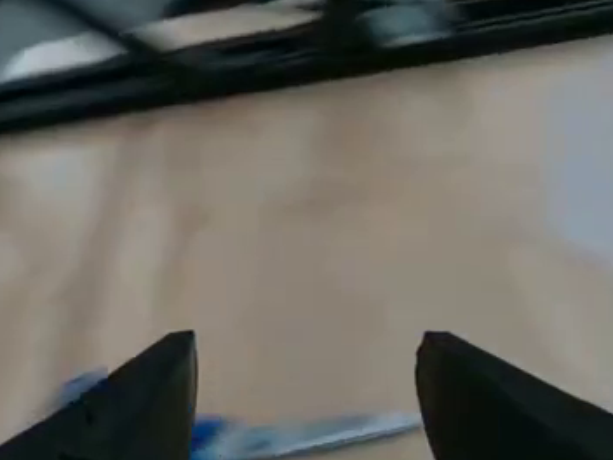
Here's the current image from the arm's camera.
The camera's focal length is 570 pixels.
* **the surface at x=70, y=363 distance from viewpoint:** 296 millimeters
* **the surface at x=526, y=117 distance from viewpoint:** 408 millimeters
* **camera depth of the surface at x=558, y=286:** 299 millimeters
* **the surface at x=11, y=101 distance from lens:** 501 millimeters
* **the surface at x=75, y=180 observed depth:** 425 millimeters
